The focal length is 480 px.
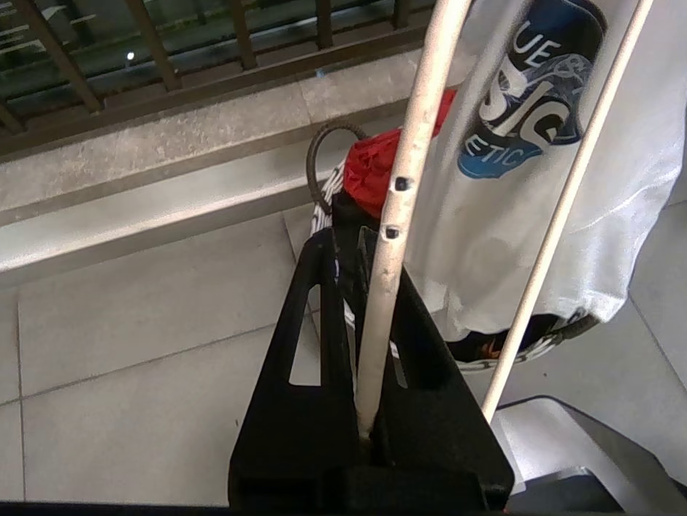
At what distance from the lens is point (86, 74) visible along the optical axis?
74.2 centimetres

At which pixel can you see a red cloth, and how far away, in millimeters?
(376, 168), 680 millimeters

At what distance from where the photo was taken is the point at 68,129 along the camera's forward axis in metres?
0.77

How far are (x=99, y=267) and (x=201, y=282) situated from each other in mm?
227

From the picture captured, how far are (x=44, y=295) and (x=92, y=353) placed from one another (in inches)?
6.85

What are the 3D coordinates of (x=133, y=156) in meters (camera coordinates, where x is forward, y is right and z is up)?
(0.784, -0.360, 0.173)

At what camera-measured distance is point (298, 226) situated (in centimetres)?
102.2

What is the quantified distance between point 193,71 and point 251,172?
0.678 feet

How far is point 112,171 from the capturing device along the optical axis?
77.6 cm

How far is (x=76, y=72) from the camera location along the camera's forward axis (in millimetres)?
700

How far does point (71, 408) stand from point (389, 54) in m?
0.86

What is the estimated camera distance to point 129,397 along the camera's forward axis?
0.85m

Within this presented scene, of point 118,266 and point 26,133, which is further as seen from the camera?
point 118,266

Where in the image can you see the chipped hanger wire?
(390, 237)

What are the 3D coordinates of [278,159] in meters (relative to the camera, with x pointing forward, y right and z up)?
(0.884, -0.123, 0.184)

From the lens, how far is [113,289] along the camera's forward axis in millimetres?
945

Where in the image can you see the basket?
[324,186]

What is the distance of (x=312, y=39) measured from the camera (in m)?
0.79
